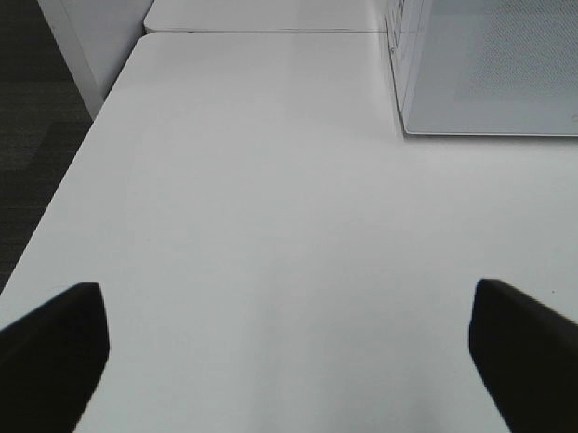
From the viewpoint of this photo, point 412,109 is 478 mm away.
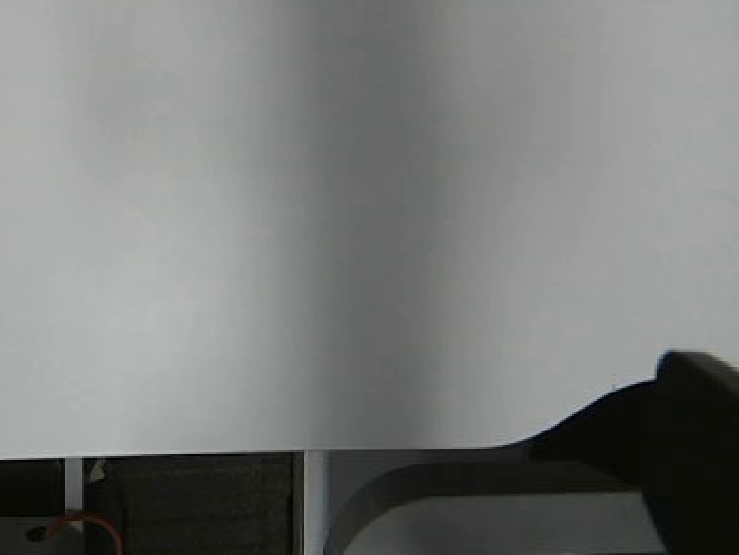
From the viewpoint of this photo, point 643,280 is 330 mm away.
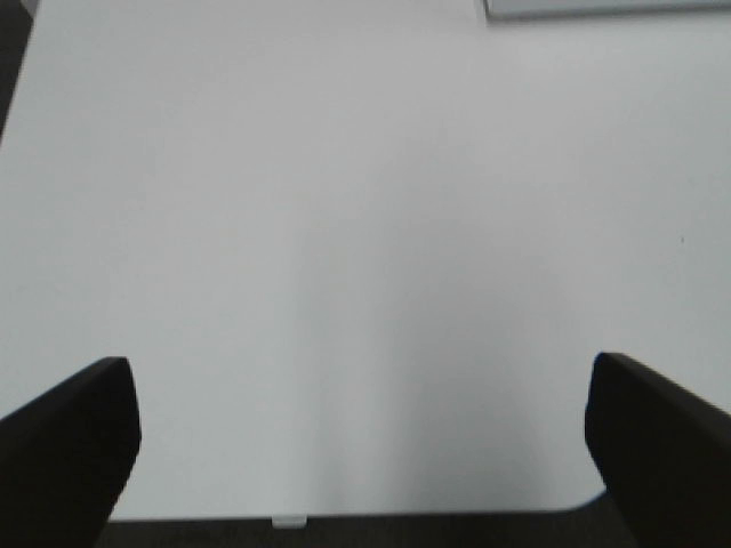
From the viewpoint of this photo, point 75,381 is 103 mm away.
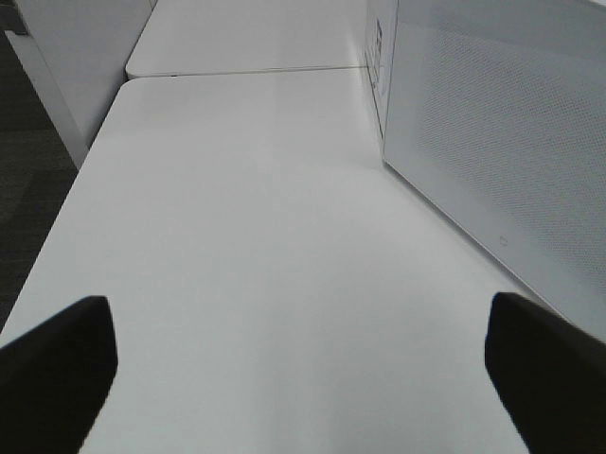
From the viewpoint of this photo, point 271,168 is 553 mm away.
